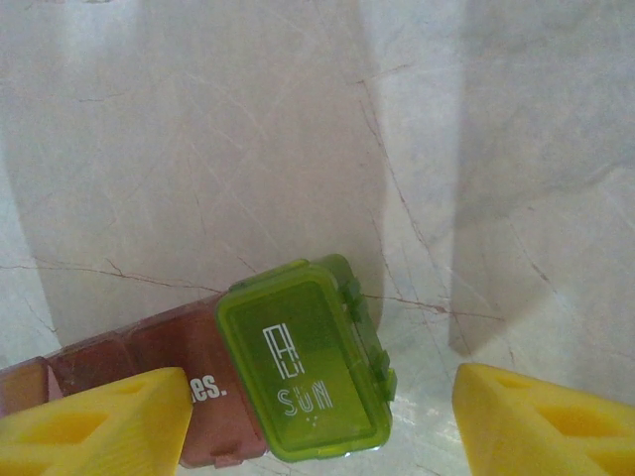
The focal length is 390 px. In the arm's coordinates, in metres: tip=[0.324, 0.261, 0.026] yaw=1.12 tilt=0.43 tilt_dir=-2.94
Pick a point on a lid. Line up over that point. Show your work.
Lid: at (310, 357)
Going straight down, the gripper lands at: (319, 386)
Offset right in the picture ≈ 0.002 m
Offset up in the picture ≈ 0.012 m
Picture right, in the arm's axes = (cos(yaw), sin(yaw)) = (cos(1.12), sin(1.12)) = (0.436, 0.900)
Picture up, in the arm's axes = (-sin(yaw), cos(yaw)) = (-0.900, 0.436)
Move = offset right × picture right + offset up × picture up = 0.002 × (0.436, 0.900) + 0.012 × (-0.900, 0.436) = (-0.010, 0.007) m
Goal = tip + move = (0.324, 0.261) + (-0.010, 0.007) = (0.314, 0.268) m
Distance to move = √((-0.010)² + 0.007²) = 0.012 m
Lined up before the move (within 0.02 m)? 0.012 < 0.02, so yes
